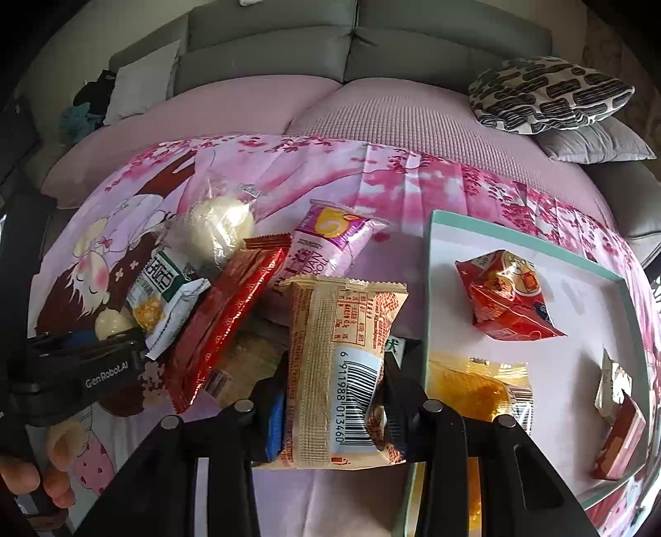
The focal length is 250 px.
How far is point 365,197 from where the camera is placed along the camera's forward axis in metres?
0.235

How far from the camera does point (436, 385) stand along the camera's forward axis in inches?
4.64

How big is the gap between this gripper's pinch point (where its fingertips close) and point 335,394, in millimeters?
39

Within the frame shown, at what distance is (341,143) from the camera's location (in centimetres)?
30.0

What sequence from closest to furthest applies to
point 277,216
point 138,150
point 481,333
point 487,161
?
point 481,333 < point 277,216 < point 487,161 < point 138,150

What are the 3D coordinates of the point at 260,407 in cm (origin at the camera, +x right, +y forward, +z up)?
(-2.5, 7.8, -4.0)

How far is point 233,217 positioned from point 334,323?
0.126 m

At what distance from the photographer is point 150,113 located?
535 mm

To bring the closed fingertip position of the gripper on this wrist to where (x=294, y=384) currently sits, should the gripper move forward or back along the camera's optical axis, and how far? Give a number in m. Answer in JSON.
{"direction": "back", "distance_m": 0.037}

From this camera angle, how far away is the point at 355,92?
18.17 inches

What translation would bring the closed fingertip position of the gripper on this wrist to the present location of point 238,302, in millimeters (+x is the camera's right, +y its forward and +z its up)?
(-54, 4, 30)

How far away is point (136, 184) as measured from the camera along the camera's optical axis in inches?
10.17

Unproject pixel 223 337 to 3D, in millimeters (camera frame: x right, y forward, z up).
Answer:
(-61, 127, -25)

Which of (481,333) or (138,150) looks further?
(138,150)

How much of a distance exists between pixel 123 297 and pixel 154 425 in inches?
4.86

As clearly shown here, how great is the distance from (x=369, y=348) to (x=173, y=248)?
174 millimetres

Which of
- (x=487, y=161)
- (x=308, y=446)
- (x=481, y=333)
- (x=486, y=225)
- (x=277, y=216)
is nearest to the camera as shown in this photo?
(x=308, y=446)

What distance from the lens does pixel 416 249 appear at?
0.200 metres

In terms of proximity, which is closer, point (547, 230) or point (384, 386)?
point (384, 386)

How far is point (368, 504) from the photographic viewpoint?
10.7 centimetres

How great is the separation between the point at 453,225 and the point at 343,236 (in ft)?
0.319

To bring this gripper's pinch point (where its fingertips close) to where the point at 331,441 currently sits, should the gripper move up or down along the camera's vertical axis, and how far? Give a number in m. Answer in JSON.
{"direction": "down", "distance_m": 0.018}

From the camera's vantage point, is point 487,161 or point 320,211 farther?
point 487,161

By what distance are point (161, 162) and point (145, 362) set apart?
1.040 ft

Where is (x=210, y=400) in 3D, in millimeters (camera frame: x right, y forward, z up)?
(-80, 139, -70)

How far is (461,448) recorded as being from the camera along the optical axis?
5.4cm

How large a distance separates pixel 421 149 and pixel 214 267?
316 millimetres
